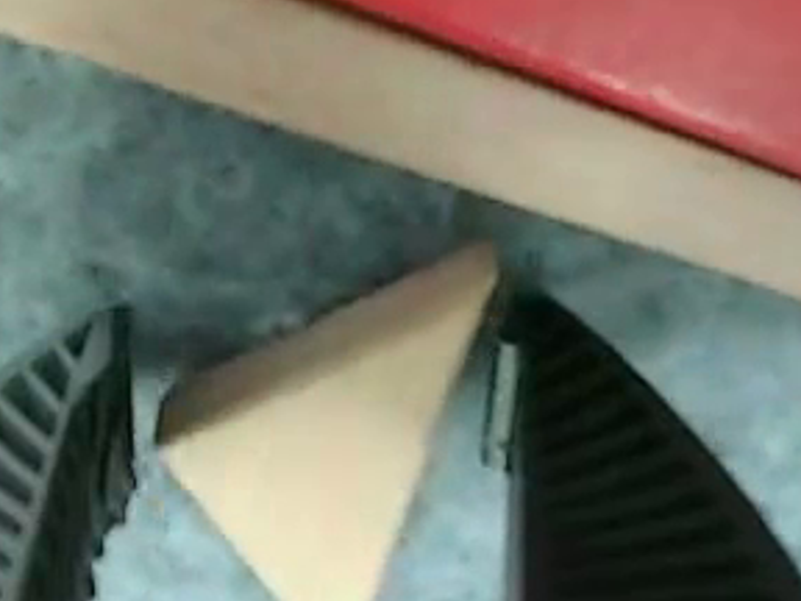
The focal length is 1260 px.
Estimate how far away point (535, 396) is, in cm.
10.8
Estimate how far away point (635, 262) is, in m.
0.121
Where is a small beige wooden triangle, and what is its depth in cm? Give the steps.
Position in the image: (321, 457)
Endpoints: (198, 373), (426, 461)
Apparent size = √((426 - 198)² + (461 - 373)²) = 244 px
Actual size ≈ 2.4 cm
Distance = focal length · actual size / apparent size = 1260 · 2.4 / 244 = 12.4 cm
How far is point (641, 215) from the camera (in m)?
0.105
